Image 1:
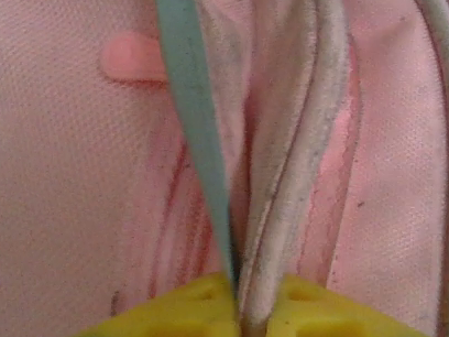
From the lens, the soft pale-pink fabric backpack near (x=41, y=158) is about 0.130 metres away.
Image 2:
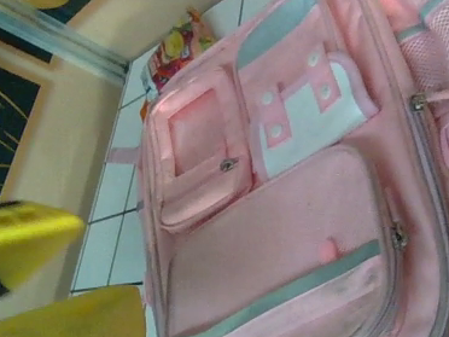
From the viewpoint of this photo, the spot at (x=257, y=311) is 0.328 metres away.
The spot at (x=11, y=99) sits 0.819 metres from the camera.
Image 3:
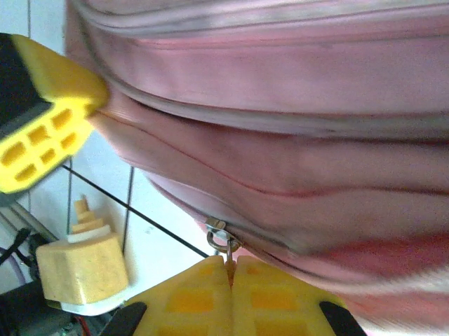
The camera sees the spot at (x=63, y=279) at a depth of 0.234 metres.
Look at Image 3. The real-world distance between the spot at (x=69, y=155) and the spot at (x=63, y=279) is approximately 0.149 metres.
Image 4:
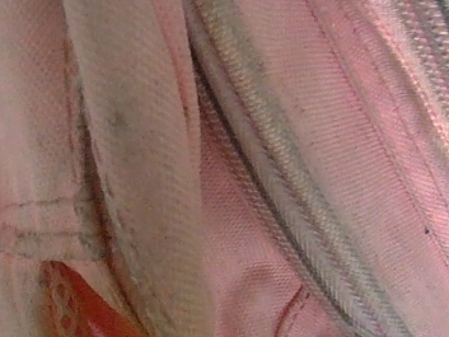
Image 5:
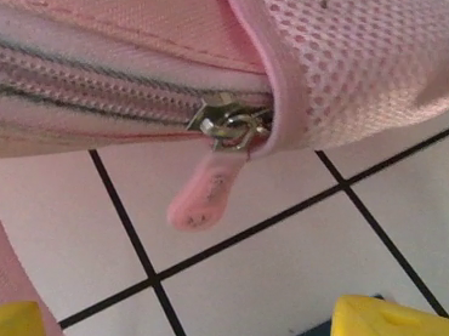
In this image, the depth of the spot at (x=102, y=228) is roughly 0.216 metres.
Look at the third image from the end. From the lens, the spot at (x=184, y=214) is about 0.210 metres away.
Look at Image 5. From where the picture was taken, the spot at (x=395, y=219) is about 0.228 metres away.
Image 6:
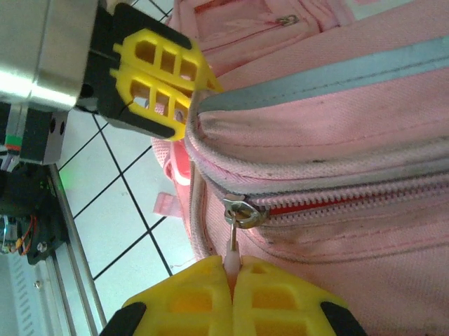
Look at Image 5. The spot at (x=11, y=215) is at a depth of 0.215 metres.
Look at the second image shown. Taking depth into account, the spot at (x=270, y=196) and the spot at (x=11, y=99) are 0.605 metres apart.
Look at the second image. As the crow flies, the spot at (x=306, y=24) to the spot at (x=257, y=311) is 0.239 metres.
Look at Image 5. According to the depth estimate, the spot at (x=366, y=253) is 0.220 metres from the camera.
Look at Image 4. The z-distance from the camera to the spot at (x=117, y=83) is 0.072 metres.
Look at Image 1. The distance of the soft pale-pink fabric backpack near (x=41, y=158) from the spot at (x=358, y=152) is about 0.090 metres.
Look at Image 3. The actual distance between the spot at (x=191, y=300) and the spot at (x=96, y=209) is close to 0.241 metres.
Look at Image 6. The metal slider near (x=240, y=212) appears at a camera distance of 0.099 metres.
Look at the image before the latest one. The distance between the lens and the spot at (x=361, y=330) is 0.083 metres.
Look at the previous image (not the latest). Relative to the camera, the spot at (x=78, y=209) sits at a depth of 0.219 metres.
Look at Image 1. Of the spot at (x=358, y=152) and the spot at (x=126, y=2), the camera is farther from the spot at (x=126, y=2).
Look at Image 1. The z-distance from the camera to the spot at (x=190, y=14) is 0.113 metres.
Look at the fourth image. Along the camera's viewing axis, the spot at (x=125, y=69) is 0.072 metres out.
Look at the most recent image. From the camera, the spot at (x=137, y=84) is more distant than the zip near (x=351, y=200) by 0.031 metres.
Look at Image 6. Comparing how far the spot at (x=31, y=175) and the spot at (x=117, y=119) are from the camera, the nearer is the spot at (x=117, y=119).
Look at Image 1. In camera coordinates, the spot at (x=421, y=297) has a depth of 0.098 metres.
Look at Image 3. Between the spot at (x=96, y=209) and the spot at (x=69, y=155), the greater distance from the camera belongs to the spot at (x=96, y=209).
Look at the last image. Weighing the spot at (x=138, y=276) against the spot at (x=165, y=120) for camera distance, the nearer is the spot at (x=165, y=120).
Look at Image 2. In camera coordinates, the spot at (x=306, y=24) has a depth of 0.405 metres.
